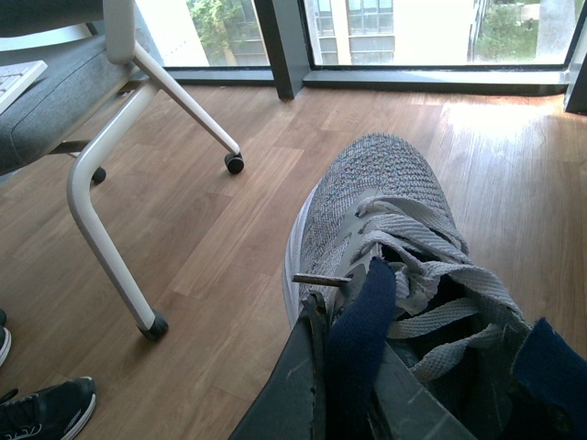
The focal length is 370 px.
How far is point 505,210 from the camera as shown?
0.738 m

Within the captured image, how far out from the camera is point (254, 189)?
0.983m

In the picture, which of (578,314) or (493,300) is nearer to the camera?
(493,300)

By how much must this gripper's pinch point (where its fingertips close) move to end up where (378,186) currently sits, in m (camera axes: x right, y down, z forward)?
(0.032, -0.040, 0.073)

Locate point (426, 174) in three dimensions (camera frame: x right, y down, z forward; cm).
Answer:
(7.0, -2.6, 19.2)

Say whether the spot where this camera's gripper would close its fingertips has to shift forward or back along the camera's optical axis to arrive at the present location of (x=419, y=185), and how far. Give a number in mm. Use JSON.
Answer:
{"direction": "forward", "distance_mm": 77}

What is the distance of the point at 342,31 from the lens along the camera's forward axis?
131.9cm

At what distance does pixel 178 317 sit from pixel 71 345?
24.6cm

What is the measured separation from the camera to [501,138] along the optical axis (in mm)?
881

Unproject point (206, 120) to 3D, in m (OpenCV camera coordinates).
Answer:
(-0.206, -0.251, 0.876)

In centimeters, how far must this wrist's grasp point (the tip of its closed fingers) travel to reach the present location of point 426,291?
3.3

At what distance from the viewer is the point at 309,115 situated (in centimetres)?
119.7

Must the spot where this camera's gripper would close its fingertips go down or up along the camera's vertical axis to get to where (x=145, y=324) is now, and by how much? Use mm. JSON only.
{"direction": "down", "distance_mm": 165}

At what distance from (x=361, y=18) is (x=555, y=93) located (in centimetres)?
66.1

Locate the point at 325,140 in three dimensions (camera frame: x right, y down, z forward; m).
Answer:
(0.093, -0.245, 1.064)

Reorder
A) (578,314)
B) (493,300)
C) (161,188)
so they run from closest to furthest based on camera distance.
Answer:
(493,300) → (578,314) → (161,188)

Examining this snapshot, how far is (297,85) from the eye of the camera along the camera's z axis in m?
1.295

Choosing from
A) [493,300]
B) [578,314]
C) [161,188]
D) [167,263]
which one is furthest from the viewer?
[161,188]

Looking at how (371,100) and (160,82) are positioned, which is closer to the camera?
(160,82)

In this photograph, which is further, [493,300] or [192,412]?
[192,412]

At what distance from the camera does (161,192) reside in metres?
1.084

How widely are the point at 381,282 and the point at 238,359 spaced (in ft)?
2.090

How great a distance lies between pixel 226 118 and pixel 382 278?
1.325 m

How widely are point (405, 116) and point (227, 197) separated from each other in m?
0.552

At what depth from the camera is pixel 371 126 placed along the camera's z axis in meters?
1.050

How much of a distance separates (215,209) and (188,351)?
389 mm

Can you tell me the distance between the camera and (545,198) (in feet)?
2.411
